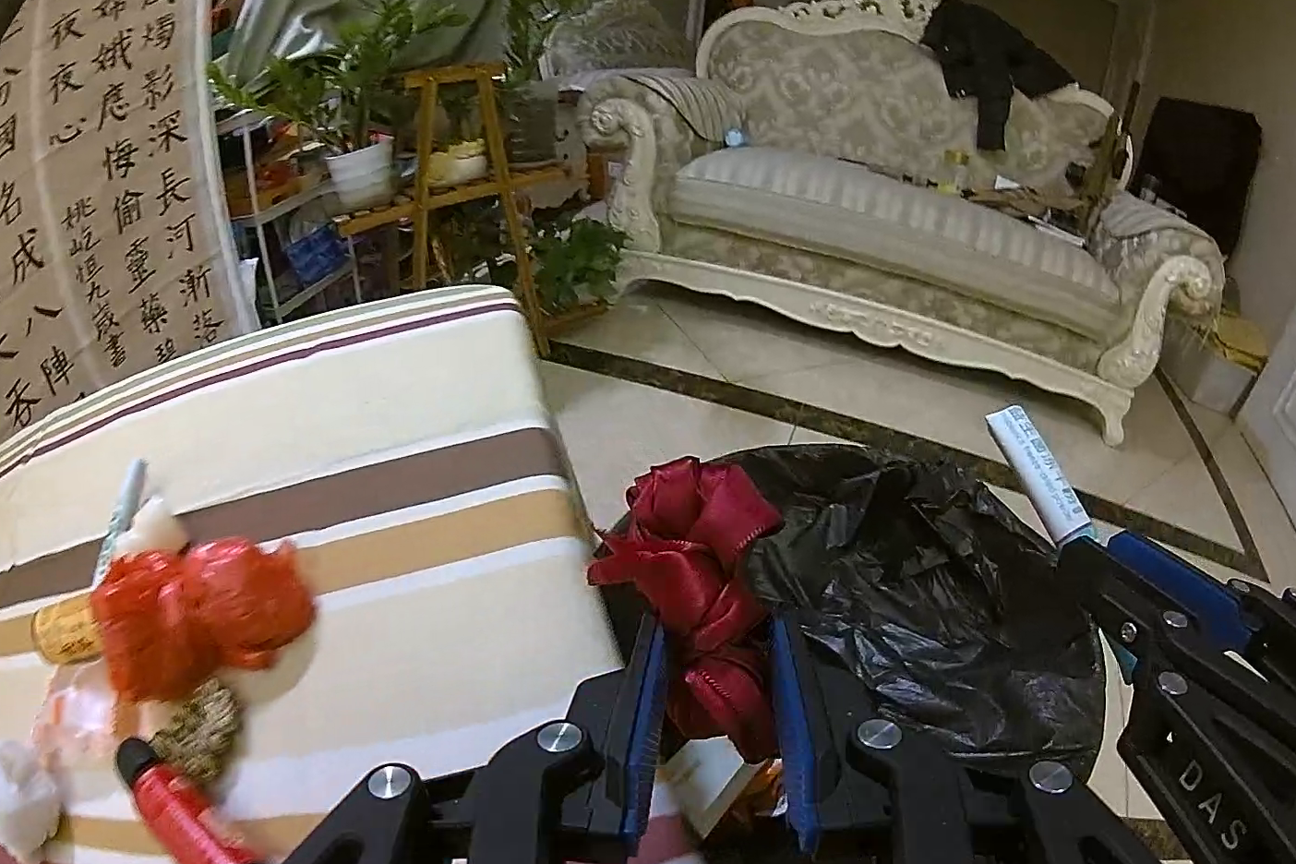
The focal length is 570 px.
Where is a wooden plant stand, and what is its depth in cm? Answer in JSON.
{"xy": [471, 182], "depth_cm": 101.7}
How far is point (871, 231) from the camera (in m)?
1.288
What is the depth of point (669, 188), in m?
1.397
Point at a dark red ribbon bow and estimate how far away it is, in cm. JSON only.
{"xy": [702, 560], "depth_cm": 11.6}
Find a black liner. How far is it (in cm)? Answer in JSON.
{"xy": [905, 597], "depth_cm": 33.8}
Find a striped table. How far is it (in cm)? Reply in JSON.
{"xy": [360, 440], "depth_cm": 21.5}
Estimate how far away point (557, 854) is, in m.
0.059
